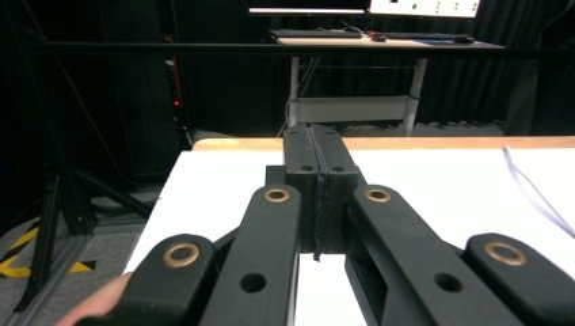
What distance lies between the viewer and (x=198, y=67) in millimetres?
1799

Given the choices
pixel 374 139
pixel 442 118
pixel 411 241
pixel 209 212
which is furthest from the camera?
pixel 442 118

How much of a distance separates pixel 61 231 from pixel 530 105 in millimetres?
2144

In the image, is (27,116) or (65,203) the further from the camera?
(65,203)

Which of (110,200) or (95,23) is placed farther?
(110,200)

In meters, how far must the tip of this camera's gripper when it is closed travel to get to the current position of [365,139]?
0.468

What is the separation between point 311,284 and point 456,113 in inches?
107.31

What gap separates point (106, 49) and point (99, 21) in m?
0.160

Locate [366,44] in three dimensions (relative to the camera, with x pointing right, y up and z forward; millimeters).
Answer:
(320, 481, 1186)

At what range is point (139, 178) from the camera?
4.607 ft

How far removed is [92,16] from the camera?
40.48 inches

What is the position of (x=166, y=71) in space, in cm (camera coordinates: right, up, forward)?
(-53.4, 40.4, 128.9)

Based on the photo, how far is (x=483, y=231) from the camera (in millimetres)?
309

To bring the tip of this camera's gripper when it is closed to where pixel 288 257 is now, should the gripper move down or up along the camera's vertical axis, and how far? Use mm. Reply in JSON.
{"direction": "down", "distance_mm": 16}

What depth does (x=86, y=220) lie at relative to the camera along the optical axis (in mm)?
1255

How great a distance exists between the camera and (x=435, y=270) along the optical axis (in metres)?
0.053

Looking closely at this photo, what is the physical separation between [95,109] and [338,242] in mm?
1363

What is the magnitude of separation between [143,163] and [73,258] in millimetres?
469

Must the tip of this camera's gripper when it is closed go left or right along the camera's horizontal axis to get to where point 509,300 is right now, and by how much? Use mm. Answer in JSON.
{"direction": "right", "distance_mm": 29}

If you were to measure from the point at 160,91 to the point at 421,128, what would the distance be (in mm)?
2052

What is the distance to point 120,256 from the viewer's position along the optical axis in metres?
1.196

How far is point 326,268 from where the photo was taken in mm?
258

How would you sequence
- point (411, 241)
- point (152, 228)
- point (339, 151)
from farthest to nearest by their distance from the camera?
point (152, 228) → point (339, 151) → point (411, 241)

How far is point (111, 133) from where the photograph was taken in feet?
4.100

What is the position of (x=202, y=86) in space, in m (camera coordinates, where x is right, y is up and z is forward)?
(-0.534, 0.484, 1.850)

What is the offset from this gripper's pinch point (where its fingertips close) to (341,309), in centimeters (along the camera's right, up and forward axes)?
(3.1, -10.9, 11.1)

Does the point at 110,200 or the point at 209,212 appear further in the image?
the point at 110,200
